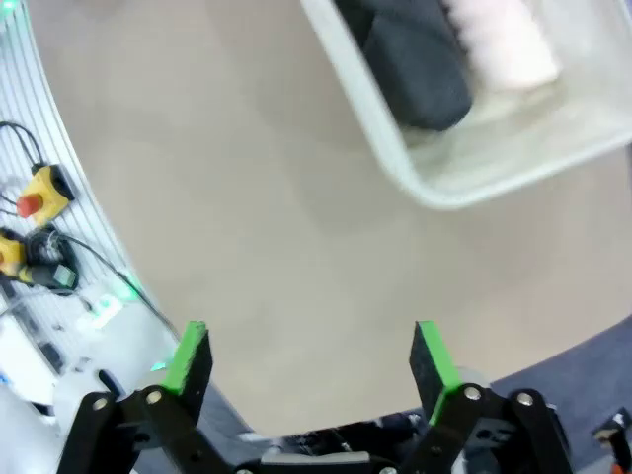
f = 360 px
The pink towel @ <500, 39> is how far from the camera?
0.212 m.
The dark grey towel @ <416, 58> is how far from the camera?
0.227 m.
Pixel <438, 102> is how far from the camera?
0.241 m.
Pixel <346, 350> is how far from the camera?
0.411 m.
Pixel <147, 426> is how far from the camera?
0.084 m.
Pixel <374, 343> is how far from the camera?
0.403 m.
